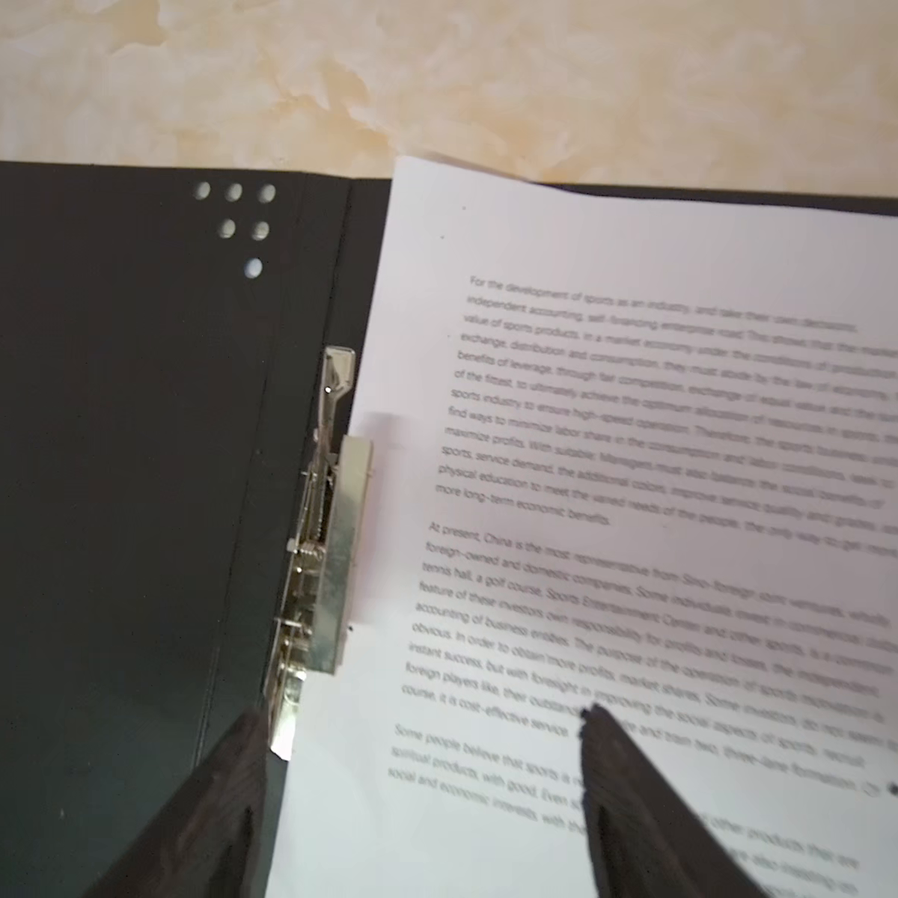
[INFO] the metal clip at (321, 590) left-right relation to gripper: left
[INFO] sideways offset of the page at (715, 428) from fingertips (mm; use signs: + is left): -99
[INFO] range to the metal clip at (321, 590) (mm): 157
